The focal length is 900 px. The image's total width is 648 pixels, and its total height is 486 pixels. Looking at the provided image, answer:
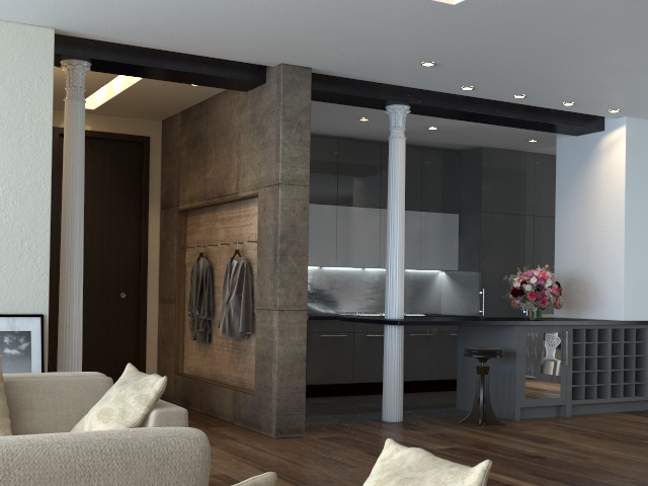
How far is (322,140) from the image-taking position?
10480 millimetres

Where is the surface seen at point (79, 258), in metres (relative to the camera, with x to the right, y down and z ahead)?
(-1.86, 0.12, 6.81)

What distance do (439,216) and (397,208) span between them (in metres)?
3.11

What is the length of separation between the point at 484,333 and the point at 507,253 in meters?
2.64

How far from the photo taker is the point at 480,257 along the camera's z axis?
11021 millimetres

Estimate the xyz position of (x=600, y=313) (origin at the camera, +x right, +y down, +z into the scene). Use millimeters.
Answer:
(2866, 730, 9274)

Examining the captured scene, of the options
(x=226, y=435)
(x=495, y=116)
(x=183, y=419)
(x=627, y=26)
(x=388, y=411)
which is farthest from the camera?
(x=495, y=116)

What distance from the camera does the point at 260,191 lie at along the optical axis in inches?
295

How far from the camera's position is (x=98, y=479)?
4.68 feet

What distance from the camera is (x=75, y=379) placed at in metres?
4.83

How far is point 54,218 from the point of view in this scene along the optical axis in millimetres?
9186

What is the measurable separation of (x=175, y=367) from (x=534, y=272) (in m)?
3.75

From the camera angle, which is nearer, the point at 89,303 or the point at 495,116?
the point at 495,116

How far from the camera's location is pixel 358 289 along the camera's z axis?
36.3 feet

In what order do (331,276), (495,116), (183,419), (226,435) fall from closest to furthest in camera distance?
1. (183,419)
2. (226,435)
3. (495,116)
4. (331,276)

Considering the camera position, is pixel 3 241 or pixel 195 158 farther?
pixel 195 158

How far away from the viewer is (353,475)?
5.72 m

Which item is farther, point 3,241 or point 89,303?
point 89,303

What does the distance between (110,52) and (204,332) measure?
115 inches

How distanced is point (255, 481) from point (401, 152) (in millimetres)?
6690

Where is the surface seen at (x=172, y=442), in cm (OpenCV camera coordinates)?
(-26, 34, 150)

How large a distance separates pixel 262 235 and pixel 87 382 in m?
2.82

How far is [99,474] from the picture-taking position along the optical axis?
1.43m
